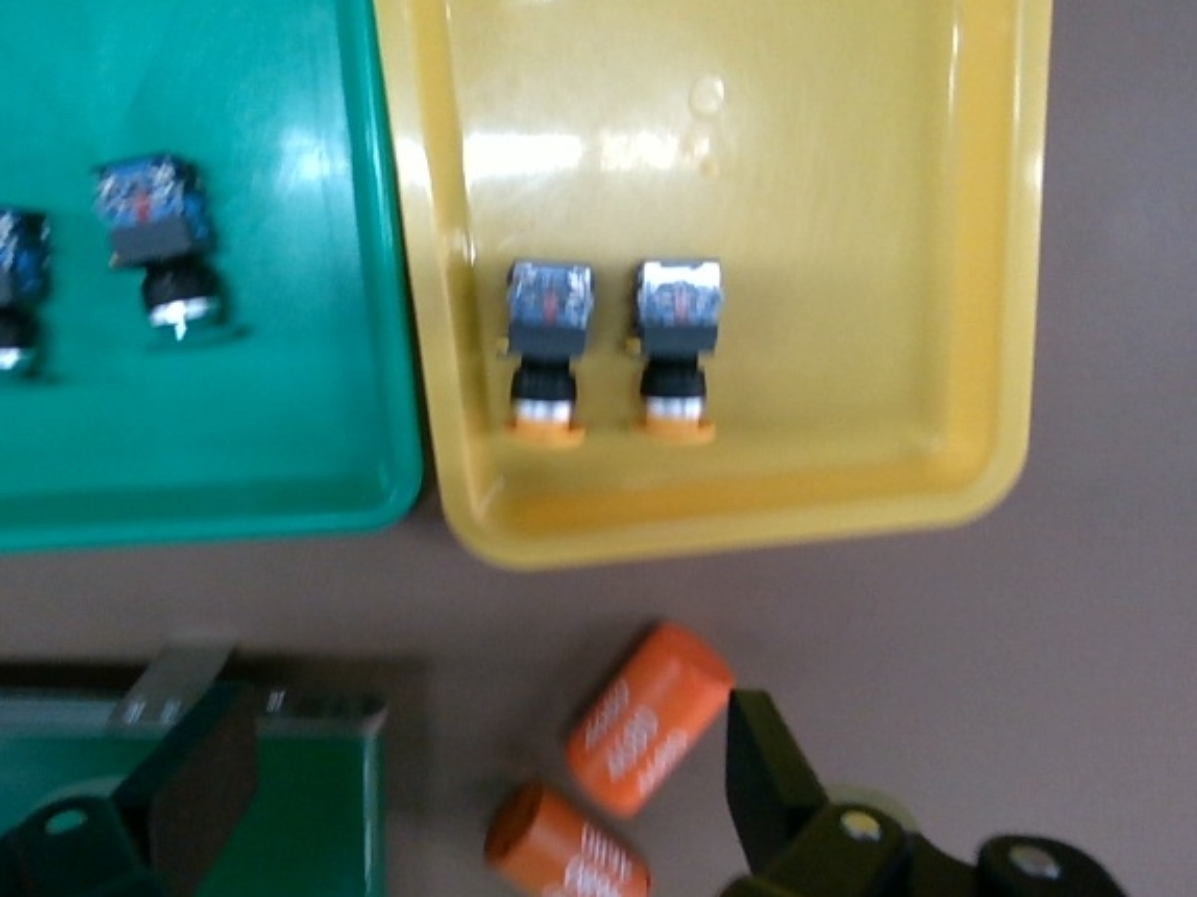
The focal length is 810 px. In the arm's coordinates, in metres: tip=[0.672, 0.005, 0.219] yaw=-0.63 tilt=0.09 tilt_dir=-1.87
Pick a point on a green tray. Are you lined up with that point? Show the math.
Green tray: pixel (53, 46)
Spot straight below the gripper: (510, 450)
Gap right in the image ≈ -0.188 m
Gap up in the image ≈ 0.178 m
Image right, in the arm's axes = (cos(yaw), sin(yaw)) = (cos(-0.63), sin(-0.63)) = (0.808, -0.589)
Image up, in the arm's axes = (-sin(yaw), cos(yaw)) = (0.589, 0.808)
Move = gap right · image right + gap up · image up = -0.188 · (0.808, -0.589) + 0.178 · (0.589, 0.808) = (-0.047, 0.255) m
Goal = tip + move = (0.672, 0.005) + (-0.047, 0.255) = (0.625, 0.260) m
Length of the move = √((-0.047)² + 0.255²) = 0.259 m
Lined up (within 0.02 m)? 0.259 ≥ 0.02, so no
